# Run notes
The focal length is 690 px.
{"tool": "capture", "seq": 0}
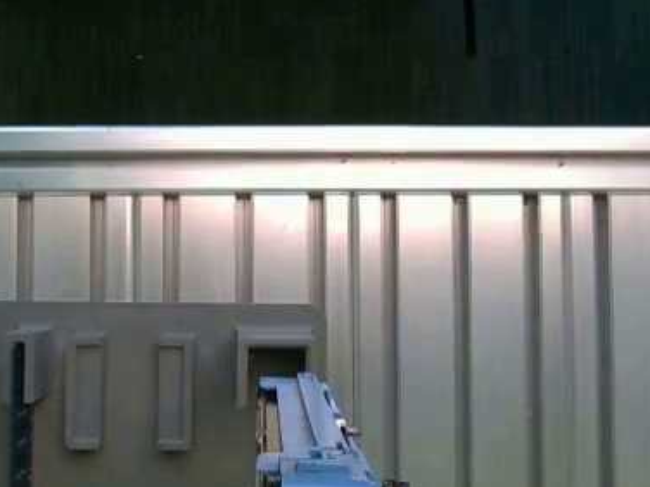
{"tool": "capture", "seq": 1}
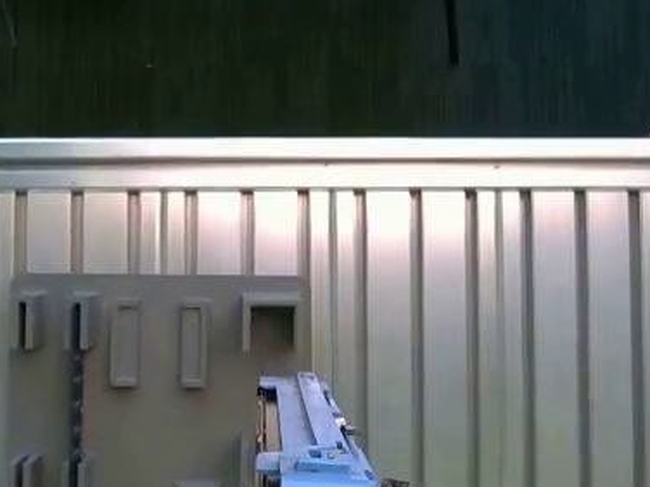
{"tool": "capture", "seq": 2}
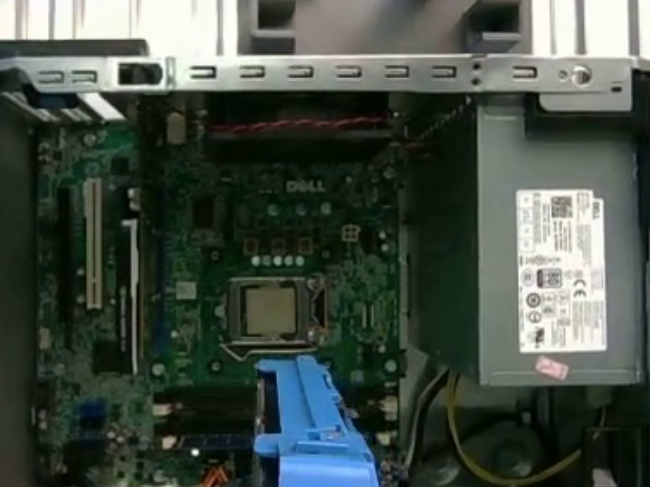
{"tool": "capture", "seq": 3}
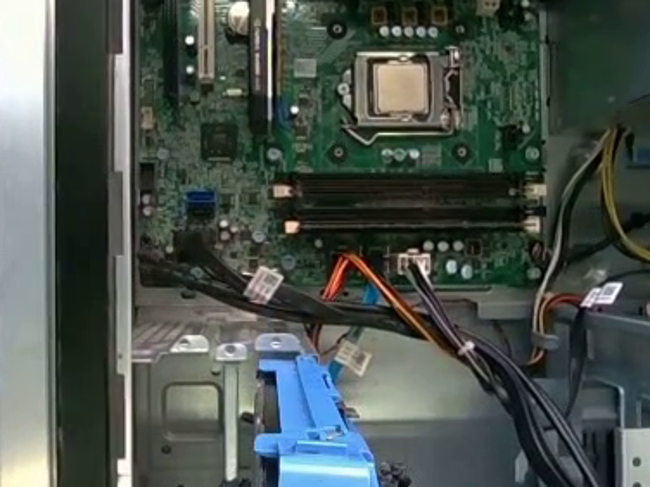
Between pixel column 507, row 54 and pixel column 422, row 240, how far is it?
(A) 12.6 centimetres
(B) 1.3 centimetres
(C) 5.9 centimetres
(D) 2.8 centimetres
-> (A) 12.6 centimetres
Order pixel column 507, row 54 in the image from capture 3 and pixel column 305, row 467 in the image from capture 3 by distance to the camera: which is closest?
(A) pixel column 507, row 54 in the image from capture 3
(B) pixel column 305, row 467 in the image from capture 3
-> (B) pixel column 305, row 467 in the image from capture 3
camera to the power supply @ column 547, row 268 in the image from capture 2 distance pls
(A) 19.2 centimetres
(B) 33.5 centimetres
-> (B) 33.5 centimetres
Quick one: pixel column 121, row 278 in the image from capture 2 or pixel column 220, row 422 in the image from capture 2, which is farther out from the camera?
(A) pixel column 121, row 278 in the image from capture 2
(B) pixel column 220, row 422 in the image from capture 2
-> (B) pixel column 220, row 422 in the image from capture 2
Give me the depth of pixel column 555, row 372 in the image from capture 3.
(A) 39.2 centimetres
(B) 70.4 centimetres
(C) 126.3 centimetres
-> (A) 39.2 centimetres
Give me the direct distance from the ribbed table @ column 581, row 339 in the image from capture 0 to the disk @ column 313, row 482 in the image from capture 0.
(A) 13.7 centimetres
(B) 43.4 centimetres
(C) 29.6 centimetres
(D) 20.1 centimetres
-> (C) 29.6 centimetres
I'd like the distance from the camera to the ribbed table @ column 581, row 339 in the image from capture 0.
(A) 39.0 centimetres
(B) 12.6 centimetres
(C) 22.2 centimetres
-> (A) 39.0 centimetres
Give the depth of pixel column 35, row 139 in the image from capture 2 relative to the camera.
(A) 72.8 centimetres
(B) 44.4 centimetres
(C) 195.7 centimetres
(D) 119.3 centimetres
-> (B) 44.4 centimetres
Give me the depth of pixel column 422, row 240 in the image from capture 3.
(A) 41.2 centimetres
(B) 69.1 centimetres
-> (A) 41.2 centimetres
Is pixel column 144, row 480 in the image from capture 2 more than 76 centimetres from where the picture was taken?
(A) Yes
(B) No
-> (B) No
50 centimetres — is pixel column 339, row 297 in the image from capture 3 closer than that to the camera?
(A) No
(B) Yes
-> (B) Yes
